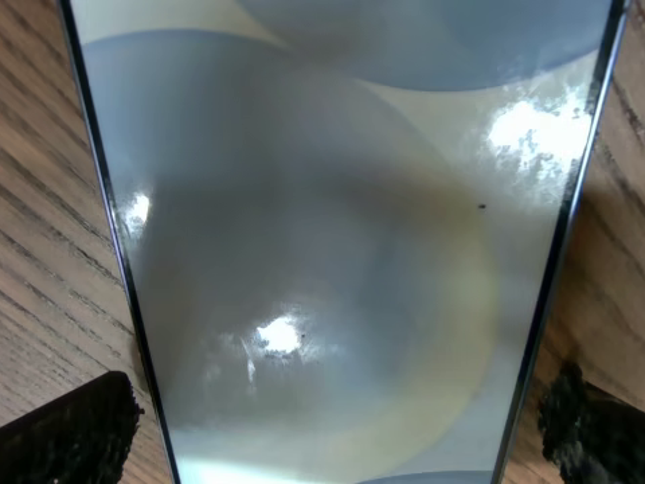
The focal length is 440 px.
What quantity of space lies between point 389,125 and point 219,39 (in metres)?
0.029

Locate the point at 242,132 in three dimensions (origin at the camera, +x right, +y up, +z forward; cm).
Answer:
(-1.3, 1.8, 7.2)

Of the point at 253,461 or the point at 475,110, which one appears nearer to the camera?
the point at 475,110

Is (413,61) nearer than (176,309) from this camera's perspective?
Yes

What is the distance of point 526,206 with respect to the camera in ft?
0.241

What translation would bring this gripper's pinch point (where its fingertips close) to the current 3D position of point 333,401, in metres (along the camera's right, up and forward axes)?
(-0.002, -0.001, 0.000)

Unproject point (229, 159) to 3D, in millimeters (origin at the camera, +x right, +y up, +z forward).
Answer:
(-16, 14, 74)

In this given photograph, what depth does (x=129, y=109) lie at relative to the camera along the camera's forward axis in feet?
0.239

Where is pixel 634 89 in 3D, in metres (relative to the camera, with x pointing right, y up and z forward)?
(0.049, 0.024, 0.065)

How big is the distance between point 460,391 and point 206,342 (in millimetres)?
55

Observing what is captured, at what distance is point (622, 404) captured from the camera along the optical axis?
75 millimetres

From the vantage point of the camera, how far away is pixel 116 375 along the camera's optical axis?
0.305ft

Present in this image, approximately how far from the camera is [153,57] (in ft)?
0.225

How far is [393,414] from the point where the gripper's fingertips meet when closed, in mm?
12

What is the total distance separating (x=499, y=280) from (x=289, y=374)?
0.155 feet

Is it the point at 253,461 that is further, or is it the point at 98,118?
the point at 253,461

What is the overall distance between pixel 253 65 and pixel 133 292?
0.051 m

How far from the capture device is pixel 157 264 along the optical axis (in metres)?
0.085

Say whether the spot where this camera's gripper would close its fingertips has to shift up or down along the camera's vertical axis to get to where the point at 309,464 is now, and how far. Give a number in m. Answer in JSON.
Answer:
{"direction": "down", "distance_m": 0.020}

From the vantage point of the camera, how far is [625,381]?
0.291ft

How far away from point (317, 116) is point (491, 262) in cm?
4.0

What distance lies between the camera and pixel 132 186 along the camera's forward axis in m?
0.079

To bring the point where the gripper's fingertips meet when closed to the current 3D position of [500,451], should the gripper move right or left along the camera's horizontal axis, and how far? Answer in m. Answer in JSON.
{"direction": "right", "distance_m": 0.037}

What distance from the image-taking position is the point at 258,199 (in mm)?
77

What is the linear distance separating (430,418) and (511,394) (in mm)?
18
